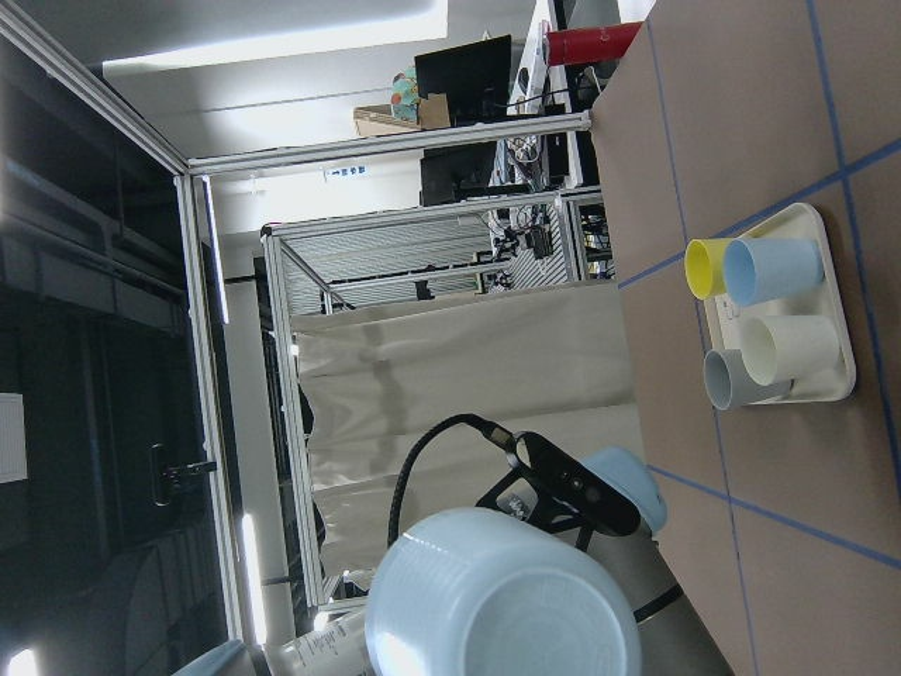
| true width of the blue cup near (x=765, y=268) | 6.6 cm. |
